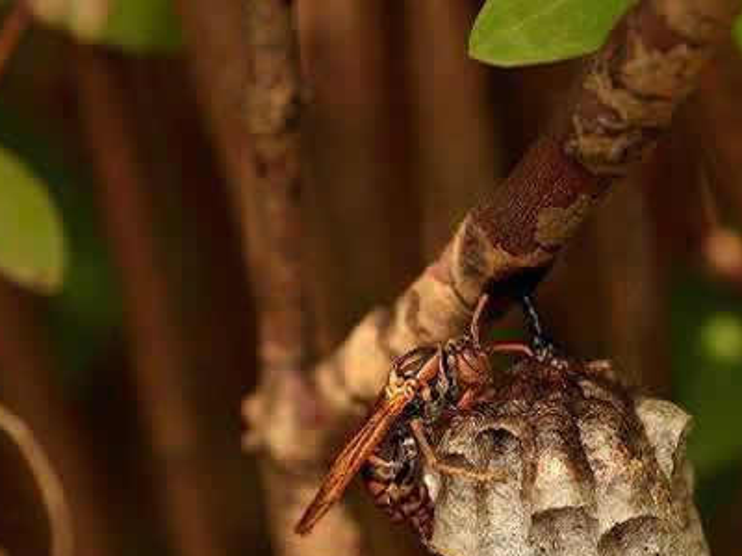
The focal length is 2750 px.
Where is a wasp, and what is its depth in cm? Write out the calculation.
Location: (409, 423)
Endpoints: (303, 534), (525, 297)
Size in pixels = sqrt((525 - 303)**2 + (534 - 297)**2) = 325 px
Actual size ~ 2.2 cm
Distance = focal length * actual size / size in pixels = 2750 * 2.2 / 325 = 18.6 cm
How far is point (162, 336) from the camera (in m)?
0.24
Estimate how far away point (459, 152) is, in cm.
22.3
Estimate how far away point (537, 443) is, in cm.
18.0
